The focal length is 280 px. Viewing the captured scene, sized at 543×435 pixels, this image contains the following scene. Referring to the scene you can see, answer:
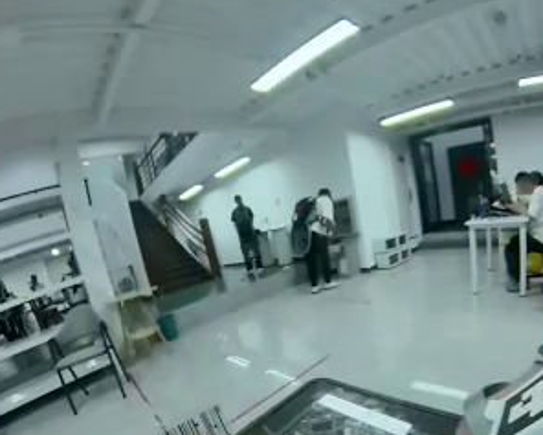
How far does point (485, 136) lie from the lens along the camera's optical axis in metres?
4.63

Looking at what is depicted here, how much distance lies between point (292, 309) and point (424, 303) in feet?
4.93

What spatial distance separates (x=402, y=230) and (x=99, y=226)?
236.73 inches

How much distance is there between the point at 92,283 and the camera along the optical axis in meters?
2.55

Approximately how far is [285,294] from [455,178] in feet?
14.30

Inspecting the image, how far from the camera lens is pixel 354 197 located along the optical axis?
436.9cm

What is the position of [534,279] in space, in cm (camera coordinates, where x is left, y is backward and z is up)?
(-290.9, -227.0, -46.8)

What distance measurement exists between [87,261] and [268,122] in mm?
3232

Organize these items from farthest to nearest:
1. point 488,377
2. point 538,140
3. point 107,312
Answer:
point 538,140
point 107,312
point 488,377

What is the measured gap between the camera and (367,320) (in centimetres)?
232.4

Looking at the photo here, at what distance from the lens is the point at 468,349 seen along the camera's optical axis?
139.9cm

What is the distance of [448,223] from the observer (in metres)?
5.42

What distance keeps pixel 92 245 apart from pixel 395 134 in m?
5.45

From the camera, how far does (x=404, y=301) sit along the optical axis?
2603 mm

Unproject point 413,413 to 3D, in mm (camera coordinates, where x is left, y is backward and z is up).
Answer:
(-223, -322, -296)

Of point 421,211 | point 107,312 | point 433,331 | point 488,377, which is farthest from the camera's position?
point 421,211

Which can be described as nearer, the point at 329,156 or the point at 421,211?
the point at 329,156

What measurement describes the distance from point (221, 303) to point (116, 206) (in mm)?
2973

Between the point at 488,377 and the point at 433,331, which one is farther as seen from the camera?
the point at 433,331

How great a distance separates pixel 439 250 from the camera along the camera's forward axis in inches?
201.87

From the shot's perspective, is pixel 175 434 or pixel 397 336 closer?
pixel 175 434

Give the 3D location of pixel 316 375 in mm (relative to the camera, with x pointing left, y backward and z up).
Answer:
(-280, -1562, -1002)

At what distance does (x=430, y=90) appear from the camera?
3.95 meters
